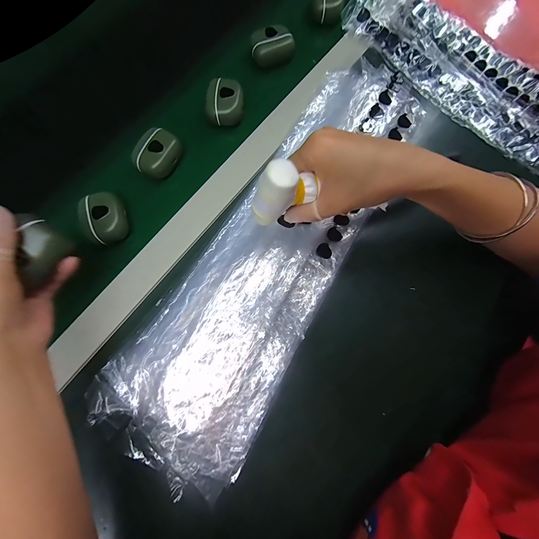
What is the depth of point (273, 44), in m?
0.32
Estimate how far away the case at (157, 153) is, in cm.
29.5
